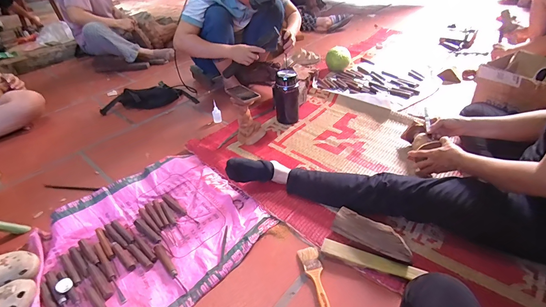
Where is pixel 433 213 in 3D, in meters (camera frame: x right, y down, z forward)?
(0.406, 0.152, 0.708)

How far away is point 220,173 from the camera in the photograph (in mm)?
965

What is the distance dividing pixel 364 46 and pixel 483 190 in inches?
57.00

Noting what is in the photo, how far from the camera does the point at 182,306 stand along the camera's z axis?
637 millimetres

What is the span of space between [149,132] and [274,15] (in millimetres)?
780

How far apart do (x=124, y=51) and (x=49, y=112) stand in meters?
0.58

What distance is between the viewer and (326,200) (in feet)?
2.69

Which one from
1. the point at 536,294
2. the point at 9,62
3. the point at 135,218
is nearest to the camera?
the point at 536,294

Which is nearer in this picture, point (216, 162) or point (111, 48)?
point (216, 162)

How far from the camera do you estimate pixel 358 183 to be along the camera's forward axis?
800 millimetres

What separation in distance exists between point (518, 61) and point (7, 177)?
77.80 inches

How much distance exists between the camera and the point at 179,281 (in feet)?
2.24

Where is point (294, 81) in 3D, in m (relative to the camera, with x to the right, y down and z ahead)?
(0.087, -0.284, 1.125)

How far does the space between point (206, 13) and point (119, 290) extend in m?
1.03

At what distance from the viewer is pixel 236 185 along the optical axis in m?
0.92

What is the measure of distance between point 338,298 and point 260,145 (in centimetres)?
64.1

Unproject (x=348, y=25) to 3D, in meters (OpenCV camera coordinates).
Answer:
(0.581, -0.981, 2.181)

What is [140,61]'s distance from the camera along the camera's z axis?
1.89 m

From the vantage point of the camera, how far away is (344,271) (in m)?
0.67

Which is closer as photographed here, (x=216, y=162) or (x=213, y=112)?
(x=216, y=162)

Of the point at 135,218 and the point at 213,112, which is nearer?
the point at 135,218

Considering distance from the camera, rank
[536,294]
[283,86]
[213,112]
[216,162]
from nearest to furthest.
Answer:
[536,294]
[216,162]
[283,86]
[213,112]

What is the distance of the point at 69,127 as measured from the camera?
133.7 centimetres
